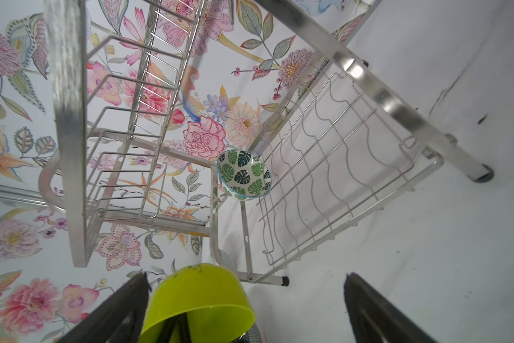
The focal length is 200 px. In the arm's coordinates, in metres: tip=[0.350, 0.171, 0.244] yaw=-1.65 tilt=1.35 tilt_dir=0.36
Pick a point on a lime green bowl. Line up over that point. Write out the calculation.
Lime green bowl: at (203, 291)
Going straight down, the gripper lands at: (461, 301)
Error right in the image ≈ -0.093 m
Error up in the image ≈ 0.007 m
Image right, in the arm's axes = (cos(yaw), sin(yaw)) = (cos(-1.65), sin(-1.65)) = (-0.079, -0.997)
Image up, in the arm's axes = (-sin(yaw), cos(yaw)) = (0.997, -0.079)
Move = error right × image right + error up × image up = -0.093 × (-0.079, -0.997) + 0.007 × (0.997, -0.079) = (0.014, 0.092) m
New position = tip + move = (0.350, 0.171) + (0.014, 0.092) = (0.364, 0.263) m
Distance to move = √(0.014² + 0.092²) = 0.093 m
Lined up to begin with (within 0.02 m)? 0.093 ≥ 0.02, so no
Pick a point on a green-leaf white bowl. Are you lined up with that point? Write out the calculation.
Green-leaf white bowl: at (243, 173)
Going straight down, the gripper lands at: (461, 301)
Error right in the image ≈ -0.244 m
Error up in the image ≈ 0.253 m
Image right, in the arm's axes = (cos(yaw), sin(yaw)) = (cos(-1.65), sin(-1.65)) = (-0.079, -0.997)
Image up, in the arm's axes = (-sin(yaw), cos(yaw)) = (0.997, -0.079)
Move = error right × image right + error up × image up = -0.244 × (-0.079, -0.997) + 0.253 × (0.997, -0.079) = (0.272, 0.223) m
New position = tip + move = (0.350, 0.171) + (0.272, 0.223) = (0.622, 0.394) m
Distance to move = √(0.272² + 0.223²) = 0.352 m
Lined up (within 0.02 m)? 0.352 ≥ 0.02, so no
